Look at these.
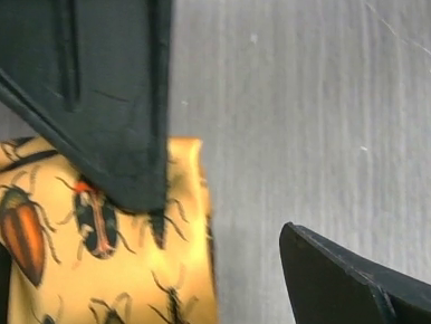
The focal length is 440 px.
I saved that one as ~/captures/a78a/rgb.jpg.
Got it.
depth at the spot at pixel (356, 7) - 23 cm
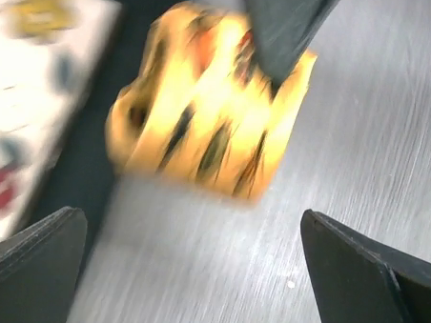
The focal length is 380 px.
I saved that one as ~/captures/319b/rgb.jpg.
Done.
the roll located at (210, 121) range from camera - 14 cm
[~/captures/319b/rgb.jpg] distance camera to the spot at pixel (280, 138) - 15 cm
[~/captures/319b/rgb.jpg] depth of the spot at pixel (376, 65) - 35 cm
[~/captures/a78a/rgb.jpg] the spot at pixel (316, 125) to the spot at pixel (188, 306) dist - 12 cm
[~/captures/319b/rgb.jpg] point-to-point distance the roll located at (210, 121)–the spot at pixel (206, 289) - 20 cm
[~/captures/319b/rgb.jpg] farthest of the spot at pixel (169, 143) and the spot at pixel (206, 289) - the spot at pixel (206, 289)
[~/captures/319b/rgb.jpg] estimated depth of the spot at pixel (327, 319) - 12 cm
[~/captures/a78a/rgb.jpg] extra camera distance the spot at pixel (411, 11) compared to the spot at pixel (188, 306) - 11 cm
